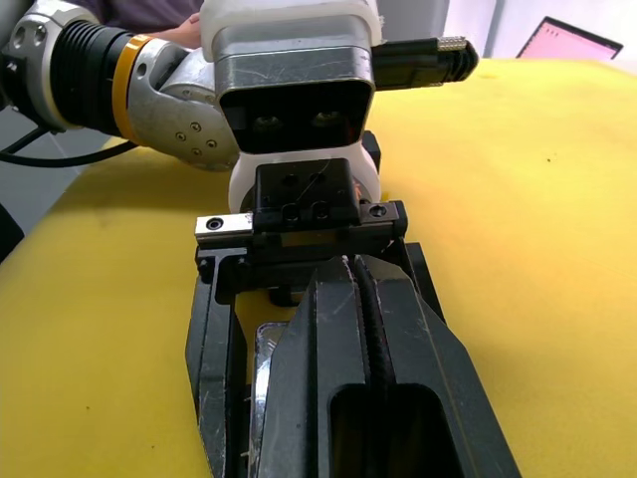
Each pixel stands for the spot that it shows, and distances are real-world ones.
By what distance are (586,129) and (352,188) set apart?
273 mm

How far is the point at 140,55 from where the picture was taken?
200 mm

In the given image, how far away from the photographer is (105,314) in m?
0.157

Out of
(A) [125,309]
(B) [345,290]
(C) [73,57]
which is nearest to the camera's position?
(B) [345,290]

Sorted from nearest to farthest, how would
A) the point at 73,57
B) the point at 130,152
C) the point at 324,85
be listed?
the point at 324,85 < the point at 73,57 < the point at 130,152

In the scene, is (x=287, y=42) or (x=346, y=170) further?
(x=346, y=170)

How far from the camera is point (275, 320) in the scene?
0.158 metres

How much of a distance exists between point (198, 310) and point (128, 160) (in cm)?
17.4

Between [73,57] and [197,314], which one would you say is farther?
[73,57]

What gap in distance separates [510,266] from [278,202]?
118 millimetres

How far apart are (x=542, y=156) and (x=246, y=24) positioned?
0.244 metres

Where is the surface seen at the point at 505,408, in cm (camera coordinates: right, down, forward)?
(6.2, 5.7, 12.8)

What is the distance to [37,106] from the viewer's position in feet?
0.680

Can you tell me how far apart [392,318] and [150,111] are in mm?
183

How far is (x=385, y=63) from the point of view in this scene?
114mm

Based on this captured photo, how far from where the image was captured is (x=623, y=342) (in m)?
0.148

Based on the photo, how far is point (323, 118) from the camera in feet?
0.359

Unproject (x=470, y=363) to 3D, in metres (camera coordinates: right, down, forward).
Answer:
(0.025, 0.021, 0.065)

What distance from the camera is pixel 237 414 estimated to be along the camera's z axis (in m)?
0.108

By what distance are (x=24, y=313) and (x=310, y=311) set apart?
0.147m

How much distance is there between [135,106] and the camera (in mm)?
202

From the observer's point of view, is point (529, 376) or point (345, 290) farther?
point (529, 376)

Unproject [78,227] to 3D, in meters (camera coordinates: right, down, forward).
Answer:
(-0.126, -0.005, 0.203)
